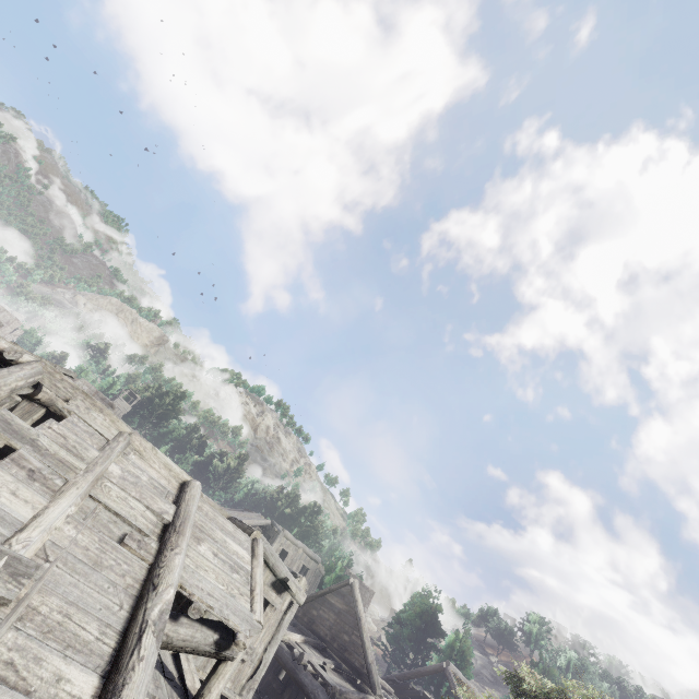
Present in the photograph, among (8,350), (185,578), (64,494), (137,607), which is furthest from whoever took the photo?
(8,350)

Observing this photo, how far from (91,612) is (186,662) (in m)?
4.75

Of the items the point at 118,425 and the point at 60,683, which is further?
the point at 118,425

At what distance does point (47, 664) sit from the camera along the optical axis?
4109mm

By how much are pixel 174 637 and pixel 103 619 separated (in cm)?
215

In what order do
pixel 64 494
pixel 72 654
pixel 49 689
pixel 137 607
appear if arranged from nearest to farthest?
pixel 49 689, pixel 72 654, pixel 137 607, pixel 64 494

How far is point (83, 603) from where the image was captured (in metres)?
4.94

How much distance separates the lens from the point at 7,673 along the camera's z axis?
149 inches

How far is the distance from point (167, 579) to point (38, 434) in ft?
12.0

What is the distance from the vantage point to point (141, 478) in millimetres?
7988

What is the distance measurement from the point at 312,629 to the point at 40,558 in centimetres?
1775

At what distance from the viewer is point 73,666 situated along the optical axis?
429 centimetres

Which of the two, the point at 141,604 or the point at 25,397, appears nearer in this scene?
the point at 141,604

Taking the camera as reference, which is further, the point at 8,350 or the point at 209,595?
the point at 8,350

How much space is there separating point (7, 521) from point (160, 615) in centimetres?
261

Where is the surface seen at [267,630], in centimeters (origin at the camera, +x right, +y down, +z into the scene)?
(-229, 780, 969)

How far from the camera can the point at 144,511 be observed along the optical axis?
7.18 m

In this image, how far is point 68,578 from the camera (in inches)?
198

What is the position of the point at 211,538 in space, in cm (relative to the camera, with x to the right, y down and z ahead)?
(-331, 454, 837)

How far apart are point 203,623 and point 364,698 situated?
10.7 meters

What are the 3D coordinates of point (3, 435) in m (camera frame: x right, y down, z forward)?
(-5.97, 1.48, 6.04)

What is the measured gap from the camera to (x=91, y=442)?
298 inches

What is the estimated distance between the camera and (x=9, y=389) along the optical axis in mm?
6984
